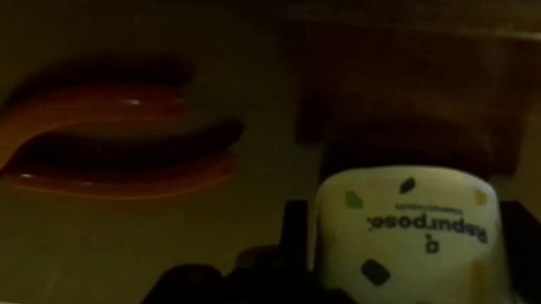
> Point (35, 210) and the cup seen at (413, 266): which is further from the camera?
point (35, 210)
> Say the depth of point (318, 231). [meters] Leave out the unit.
0.148
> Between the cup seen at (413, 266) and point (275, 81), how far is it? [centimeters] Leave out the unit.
6.0
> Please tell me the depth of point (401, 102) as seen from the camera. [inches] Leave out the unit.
5.2
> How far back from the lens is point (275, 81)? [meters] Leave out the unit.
0.133
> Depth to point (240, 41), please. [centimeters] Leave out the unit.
12.3
